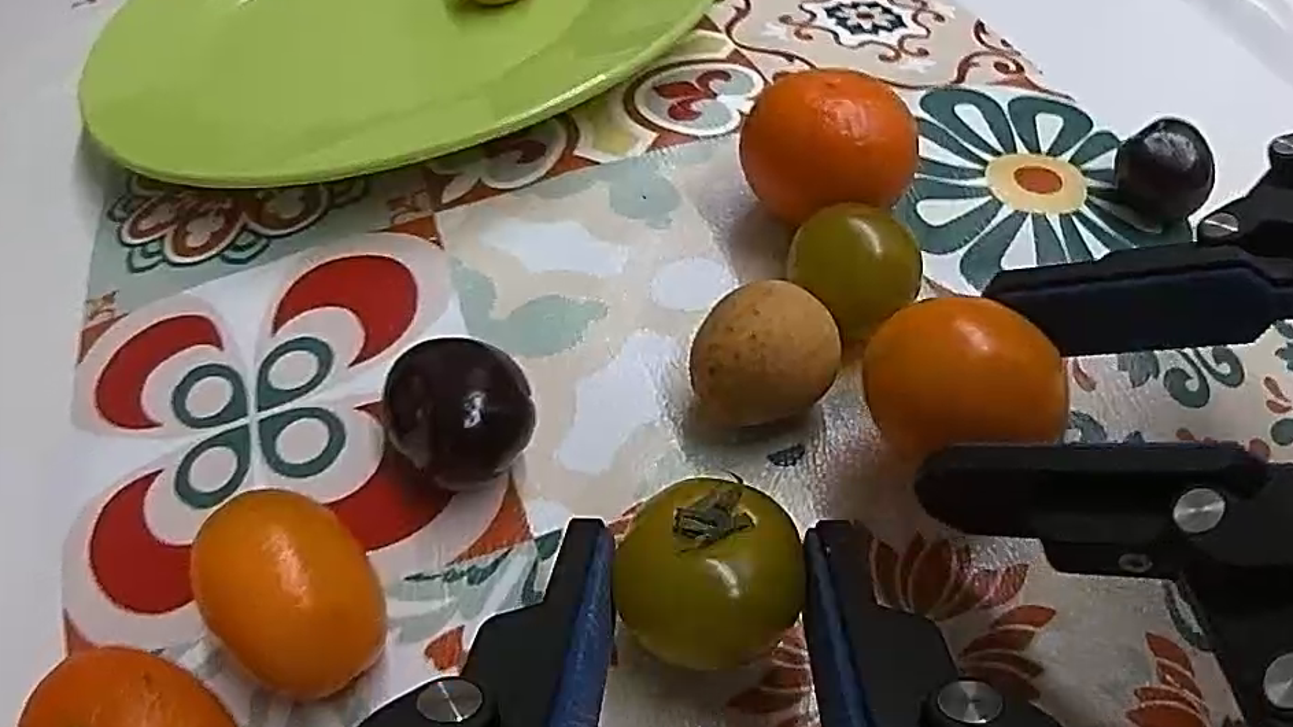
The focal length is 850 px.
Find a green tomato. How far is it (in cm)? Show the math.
Location: (705, 576)
Endpoints: (709, 479), (709, 670)
Size in pixels = 670 - 479 = 191 px
Real size ≈ 2.7 cm
Distance = focal length · real size / size in pixels = 850 · 2.7 / 191 = 12.0 cm
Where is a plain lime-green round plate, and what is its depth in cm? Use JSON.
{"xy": [309, 44], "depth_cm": 24.2}
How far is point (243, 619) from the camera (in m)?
0.108
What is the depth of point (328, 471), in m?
0.151
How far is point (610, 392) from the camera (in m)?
0.165
